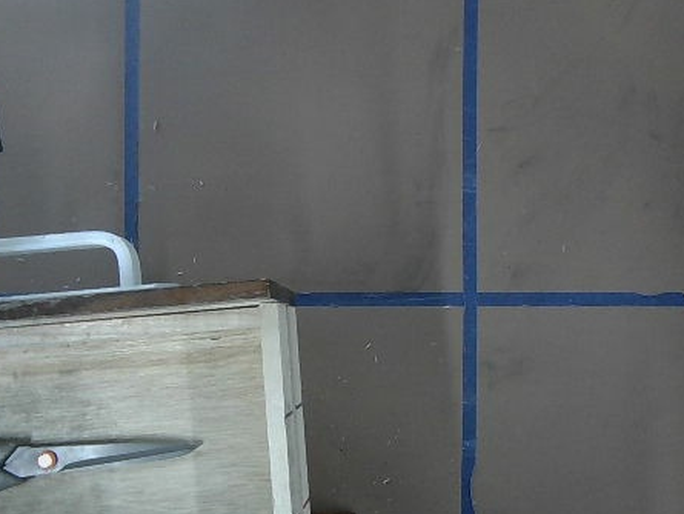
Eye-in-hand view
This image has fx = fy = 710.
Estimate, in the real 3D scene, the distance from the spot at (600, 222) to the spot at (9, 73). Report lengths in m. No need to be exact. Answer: ~0.43 meters.
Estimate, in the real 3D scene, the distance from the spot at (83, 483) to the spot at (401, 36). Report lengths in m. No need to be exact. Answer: ~0.36 meters.
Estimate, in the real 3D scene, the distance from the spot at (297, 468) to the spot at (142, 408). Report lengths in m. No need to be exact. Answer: ~0.09 meters.
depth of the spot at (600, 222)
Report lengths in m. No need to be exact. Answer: ~0.50 meters.
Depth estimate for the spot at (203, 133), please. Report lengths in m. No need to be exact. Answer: ~0.52 meters.
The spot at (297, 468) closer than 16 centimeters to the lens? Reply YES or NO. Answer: NO.
